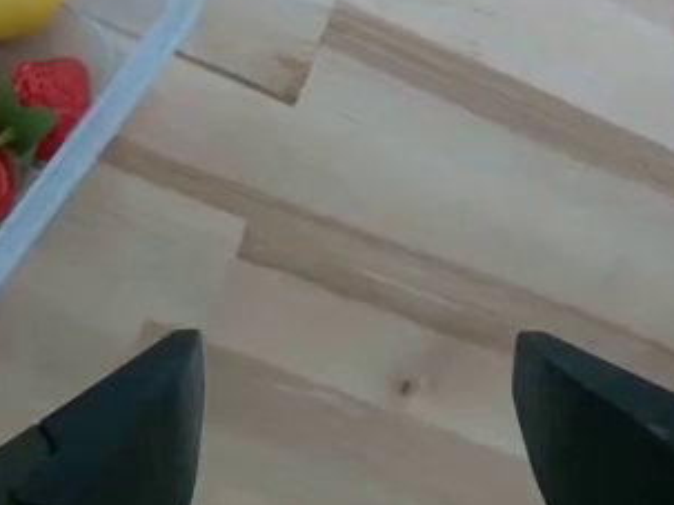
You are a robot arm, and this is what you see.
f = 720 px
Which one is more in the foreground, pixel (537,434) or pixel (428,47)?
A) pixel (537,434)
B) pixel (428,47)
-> A
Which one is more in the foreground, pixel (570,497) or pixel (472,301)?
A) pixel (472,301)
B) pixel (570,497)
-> B
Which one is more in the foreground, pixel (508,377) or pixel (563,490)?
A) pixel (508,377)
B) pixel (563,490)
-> B
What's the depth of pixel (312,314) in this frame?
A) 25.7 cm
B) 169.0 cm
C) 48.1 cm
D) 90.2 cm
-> A
